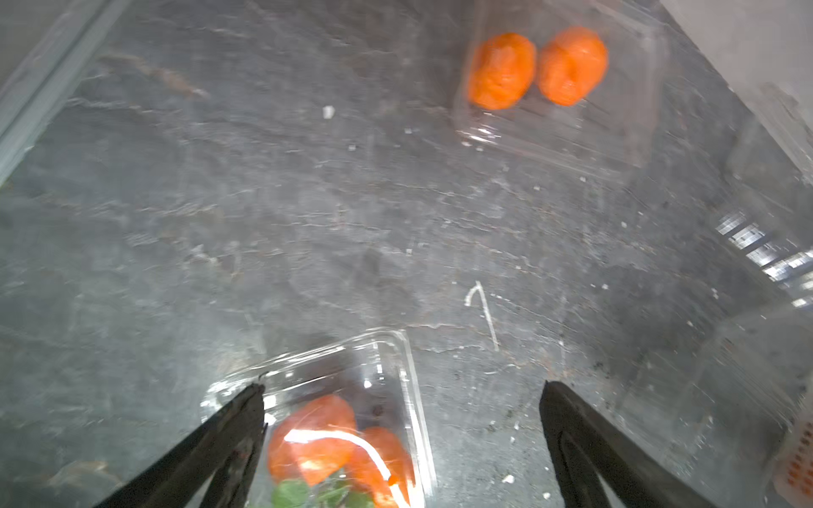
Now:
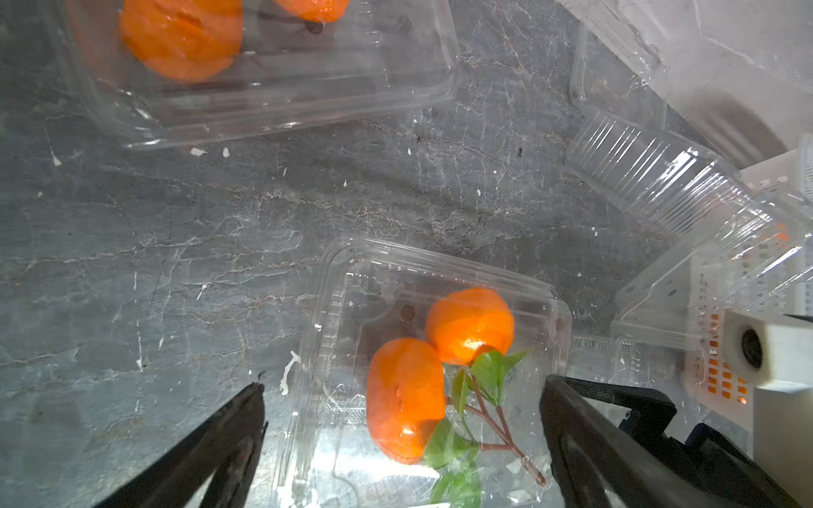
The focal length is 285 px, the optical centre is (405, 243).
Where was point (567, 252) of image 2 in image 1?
[684, 300]
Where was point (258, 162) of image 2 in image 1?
[494, 159]
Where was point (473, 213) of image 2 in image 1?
[615, 239]
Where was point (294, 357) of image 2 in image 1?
[478, 285]
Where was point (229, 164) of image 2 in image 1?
[479, 156]
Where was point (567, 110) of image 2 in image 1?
[718, 183]
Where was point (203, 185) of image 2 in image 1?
[463, 163]
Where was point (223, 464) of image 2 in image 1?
on the gripper
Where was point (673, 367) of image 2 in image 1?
[763, 453]
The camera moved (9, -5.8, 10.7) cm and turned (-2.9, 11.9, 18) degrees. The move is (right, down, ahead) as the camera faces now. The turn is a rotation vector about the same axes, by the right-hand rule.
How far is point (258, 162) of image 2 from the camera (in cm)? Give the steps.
Same point in image 1: (494, 159)
Lens distortion: small
Corrected for the turn = (494, 159) rotated by (2.9, -11.9, -18) degrees = (402, 132)
Shift in x = 402 - 258 = 144 px
Pixels from centre = 402 - 405 = -3 px
Depth = (focal length * move right - pixels from centre * move ahead) / shift = (285 * 9 - (-3) * 10.7) / 144 = (2565 - (-32.1)) / 144 = 2597.1 / 144 = 18.0 cm
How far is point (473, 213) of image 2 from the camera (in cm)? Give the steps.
Same point in image 1: (615, 239)
Lens distortion: small
Corrected for the turn = (615, 239) rotated by (2.9, -11.9, -18) degrees = (525, 177)
Shift in x = 525 - 473 = 52 px
Pixels from centre = 525 - 405 = 120 px
Depth = (focal length * move right - pixels from centre * move ahead) / shift = (285 * 9 - 120 * 10.7) / 52 = (2565 - 1284) / 52 = 1281 / 52 = 24.6 cm
